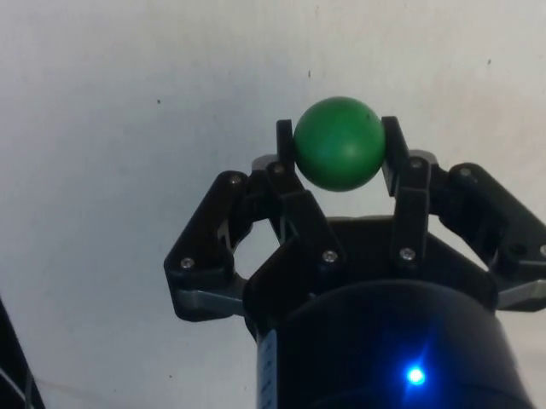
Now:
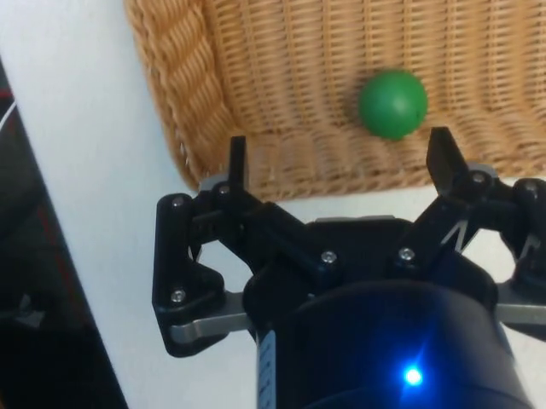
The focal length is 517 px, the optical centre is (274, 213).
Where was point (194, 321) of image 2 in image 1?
moved
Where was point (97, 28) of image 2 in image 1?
out of view
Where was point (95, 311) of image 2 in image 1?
out of view
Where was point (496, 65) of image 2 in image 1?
out of view
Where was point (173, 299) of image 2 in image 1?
moved
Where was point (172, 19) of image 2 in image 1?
out of view
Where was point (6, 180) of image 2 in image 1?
out of view
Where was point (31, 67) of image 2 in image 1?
out of view
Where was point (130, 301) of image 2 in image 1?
out of view
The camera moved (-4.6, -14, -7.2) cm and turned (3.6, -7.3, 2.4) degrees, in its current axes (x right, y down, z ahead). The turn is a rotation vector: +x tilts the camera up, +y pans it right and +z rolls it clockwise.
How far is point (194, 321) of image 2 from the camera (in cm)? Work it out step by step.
Same point in image 1: it moved, so can't triangulate
Depth ≈ 14.8 cm
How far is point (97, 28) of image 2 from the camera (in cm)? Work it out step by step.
Same point in image 1: out of view, so can't triangulate
Depth ≈ 36.2 cm
